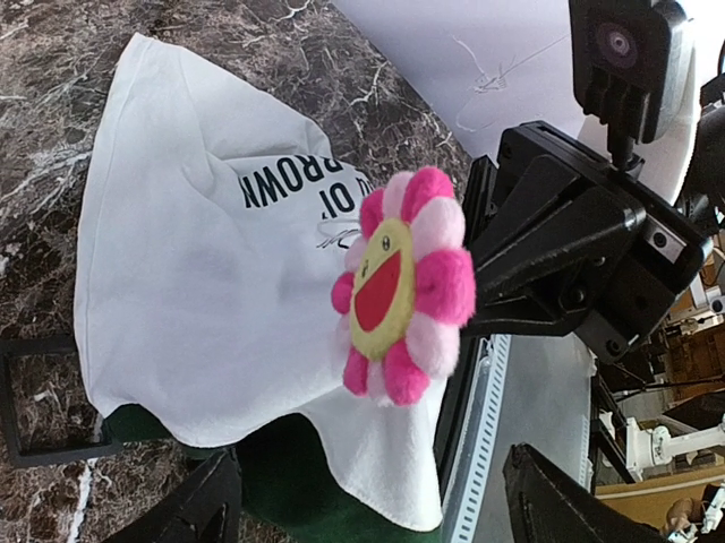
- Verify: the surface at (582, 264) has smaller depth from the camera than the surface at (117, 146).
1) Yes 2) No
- 1
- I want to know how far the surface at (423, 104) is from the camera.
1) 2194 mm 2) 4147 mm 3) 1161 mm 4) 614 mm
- 4
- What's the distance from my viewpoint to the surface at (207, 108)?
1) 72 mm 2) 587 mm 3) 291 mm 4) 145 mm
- 3
